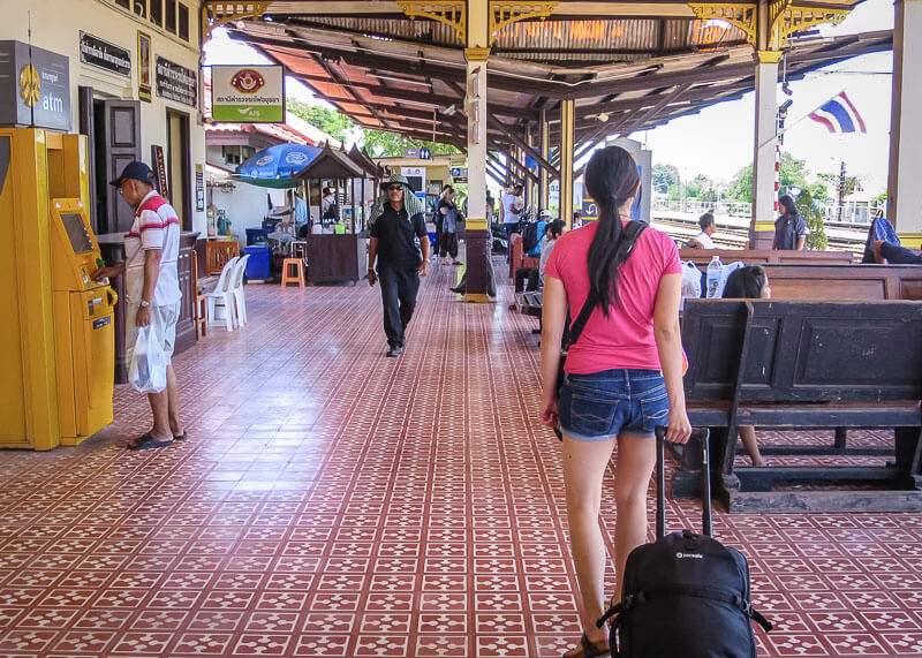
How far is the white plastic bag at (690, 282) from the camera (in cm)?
657.0
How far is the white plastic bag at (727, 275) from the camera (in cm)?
697.3
